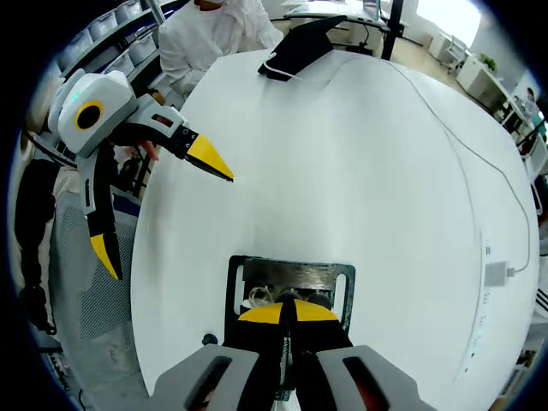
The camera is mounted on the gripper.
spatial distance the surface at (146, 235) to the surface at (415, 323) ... 39 centimeters
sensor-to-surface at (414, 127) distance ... 22 centimeters
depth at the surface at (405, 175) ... 20 centimeters
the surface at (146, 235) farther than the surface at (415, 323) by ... 6 centimeters
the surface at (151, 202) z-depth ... 23 centimeters
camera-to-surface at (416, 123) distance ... 23 centimeters
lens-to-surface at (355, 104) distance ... 24 centimeters
